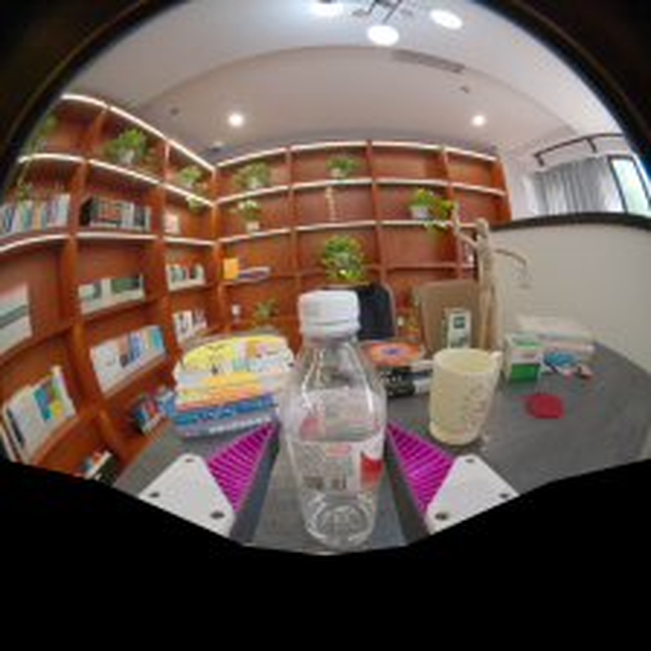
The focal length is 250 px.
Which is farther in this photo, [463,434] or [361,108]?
[361,108]

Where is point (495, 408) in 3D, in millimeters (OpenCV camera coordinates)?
(283, 140, 338)

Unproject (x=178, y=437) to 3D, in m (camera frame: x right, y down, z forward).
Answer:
(-0.248, 0.189, 0.342)

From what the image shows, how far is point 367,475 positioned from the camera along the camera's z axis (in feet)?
0.437

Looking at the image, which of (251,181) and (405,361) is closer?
(405,361)

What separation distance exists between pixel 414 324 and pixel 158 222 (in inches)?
93.06

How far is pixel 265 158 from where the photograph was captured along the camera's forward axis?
2.196m

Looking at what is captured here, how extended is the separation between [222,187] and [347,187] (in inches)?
53.55

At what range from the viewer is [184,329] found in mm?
2009

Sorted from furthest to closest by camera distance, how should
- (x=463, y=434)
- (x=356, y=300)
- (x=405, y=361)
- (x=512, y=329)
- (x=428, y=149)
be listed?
(x=428, y=149) → (x=512, y=329) → (x=405, y=361) → (x=463, y=434) → (x=356, y=300)

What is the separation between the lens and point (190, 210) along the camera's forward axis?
7.117ft

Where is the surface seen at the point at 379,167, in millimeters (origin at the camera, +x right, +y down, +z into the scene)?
(541, -1617, 2208)

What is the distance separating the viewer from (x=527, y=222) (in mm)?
755

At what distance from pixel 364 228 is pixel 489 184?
1691 millimetres

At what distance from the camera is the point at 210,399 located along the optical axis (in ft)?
1.236

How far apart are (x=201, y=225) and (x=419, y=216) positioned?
224.9 cm

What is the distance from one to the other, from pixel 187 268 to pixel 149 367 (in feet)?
3.641

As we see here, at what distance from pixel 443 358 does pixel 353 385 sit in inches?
9.65

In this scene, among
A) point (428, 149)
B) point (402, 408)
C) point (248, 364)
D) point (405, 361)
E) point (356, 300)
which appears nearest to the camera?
point (356, 300)

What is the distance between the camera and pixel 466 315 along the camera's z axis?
1.515 feet

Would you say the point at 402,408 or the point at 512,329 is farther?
the point at 512,329

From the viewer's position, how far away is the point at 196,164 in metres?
1.996

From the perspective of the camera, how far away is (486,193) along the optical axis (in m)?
2.134
